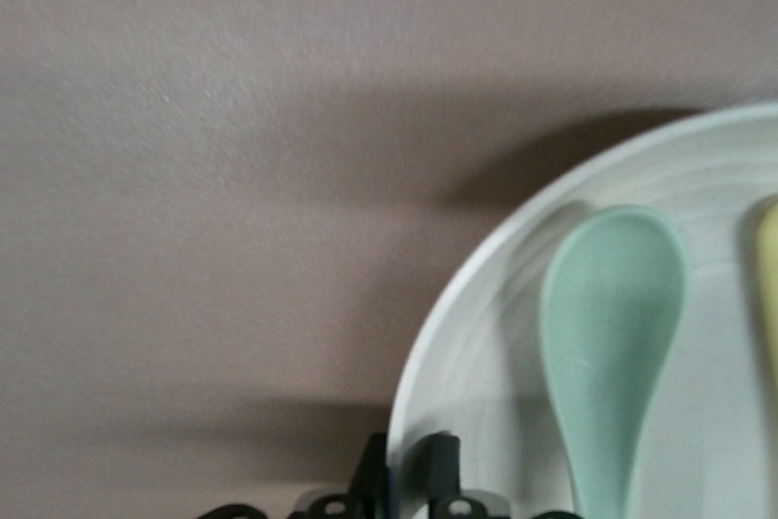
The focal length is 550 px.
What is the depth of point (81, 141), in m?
0.138
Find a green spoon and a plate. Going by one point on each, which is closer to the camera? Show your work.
Green spoon: pixel (615, 282), depth ≈ 14.3 cm
Plate: pixel (709, 512), depth ≈ 17.1 cm
Compare the depths: 14.3 < 17.1
Closer to the camera: green spoon
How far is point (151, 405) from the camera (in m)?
0.156
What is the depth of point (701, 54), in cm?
13.8
